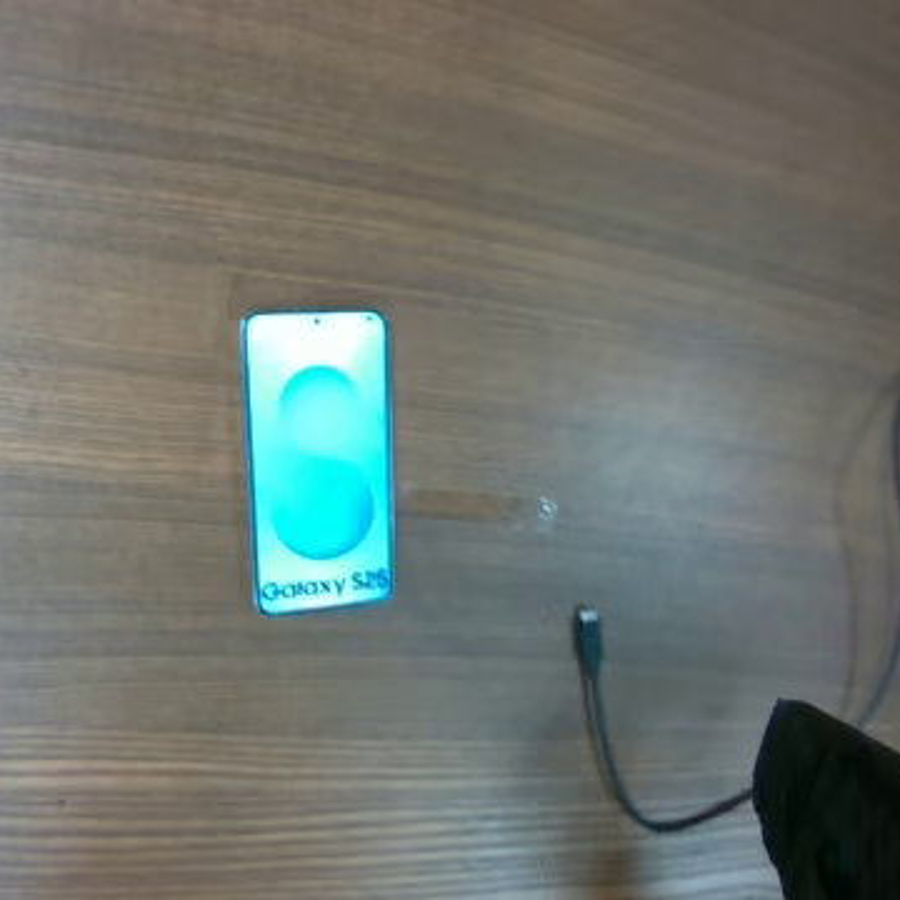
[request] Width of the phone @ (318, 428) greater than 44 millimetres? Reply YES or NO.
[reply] YES
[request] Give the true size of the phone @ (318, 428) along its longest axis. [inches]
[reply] Probably 5.7 inches.
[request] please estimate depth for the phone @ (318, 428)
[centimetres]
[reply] It's roughly 38.8 centimetres from the lens.
